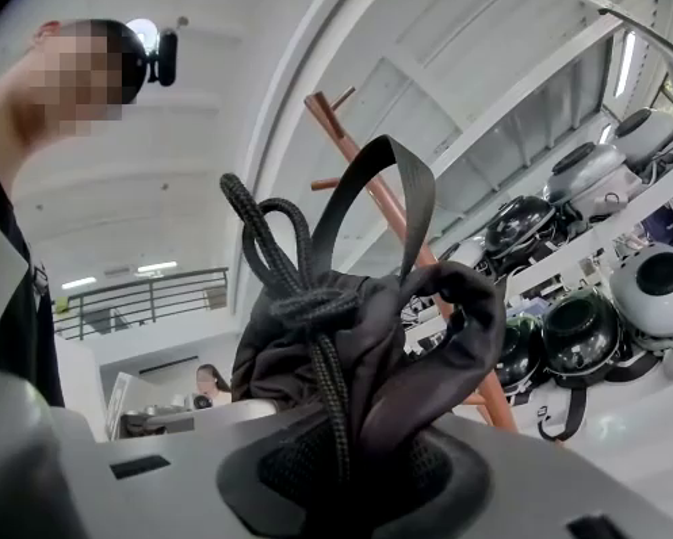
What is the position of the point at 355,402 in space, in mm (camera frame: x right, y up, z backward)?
(8, -59, -80)

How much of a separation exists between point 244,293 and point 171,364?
8.187 feet

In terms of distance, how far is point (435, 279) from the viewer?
3.56 inches

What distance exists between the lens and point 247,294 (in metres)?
2.584

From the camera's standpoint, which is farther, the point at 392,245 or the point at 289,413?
the point at 392,245

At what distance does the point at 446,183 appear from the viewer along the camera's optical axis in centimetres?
68.3

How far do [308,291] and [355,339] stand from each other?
32 mm

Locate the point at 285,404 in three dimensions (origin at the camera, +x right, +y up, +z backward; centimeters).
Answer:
(-3.1, -7.6, -10.3)

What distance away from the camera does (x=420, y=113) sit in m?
1.553

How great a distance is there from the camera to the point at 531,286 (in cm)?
40.2

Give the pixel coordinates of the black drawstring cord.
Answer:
(278, 243)

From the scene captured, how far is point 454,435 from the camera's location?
0.053 m

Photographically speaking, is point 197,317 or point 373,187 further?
point 197,317

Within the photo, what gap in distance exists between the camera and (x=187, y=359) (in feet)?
10.906

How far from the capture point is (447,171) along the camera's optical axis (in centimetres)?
60.5

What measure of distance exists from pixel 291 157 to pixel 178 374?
4.136 metres

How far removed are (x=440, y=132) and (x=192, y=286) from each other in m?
4.498

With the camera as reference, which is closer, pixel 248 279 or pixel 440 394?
pixel 440 394
